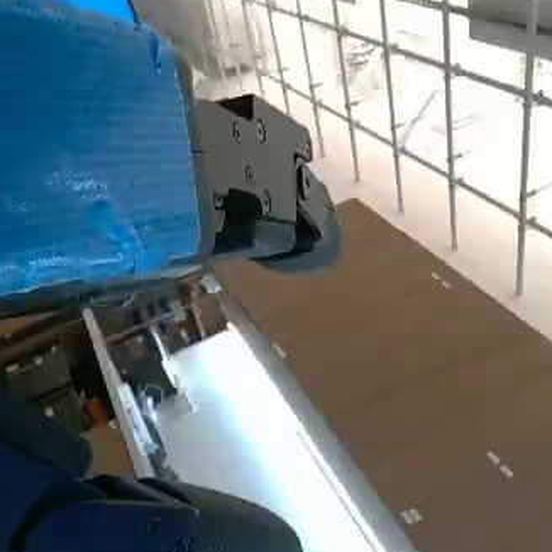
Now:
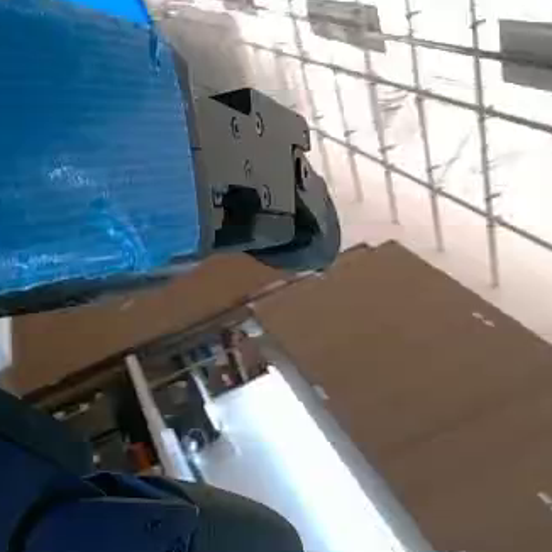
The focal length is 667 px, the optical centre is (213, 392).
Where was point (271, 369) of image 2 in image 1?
[230, 327]
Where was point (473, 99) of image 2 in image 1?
[440, 56]
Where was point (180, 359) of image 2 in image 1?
[138, 314]
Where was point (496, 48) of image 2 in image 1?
[465, 3]
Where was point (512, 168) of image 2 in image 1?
[475, 129]
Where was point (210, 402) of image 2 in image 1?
[168, 358]
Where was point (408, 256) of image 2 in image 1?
[371, 216]
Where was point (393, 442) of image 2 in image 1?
[349, 401]
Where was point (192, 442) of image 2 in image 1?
[148, 398]
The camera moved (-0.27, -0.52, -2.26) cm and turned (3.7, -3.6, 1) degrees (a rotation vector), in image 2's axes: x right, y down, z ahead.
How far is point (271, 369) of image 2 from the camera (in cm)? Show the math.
In image 1: (230, 327)
Lens distortion: small
Corrected for the turn = (230, 327) rotated by (-3.7, 3.6, -1) degrees = (271, 369)
Parallax in x = 271 - 271 = 0 px, too small to triangulate
Depth ≈ 376.7 cm
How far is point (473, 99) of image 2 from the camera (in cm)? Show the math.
In image 1: (440, 56)
Lens distortion: small
Corrected for the turn = (440, 56) rotated by (-3.7, 3.6, -1) degrees = (475, 97)
Parallax in x = 475 - 473 = 2 px, too small to triangulate
Depth ≈ 356.8 cm
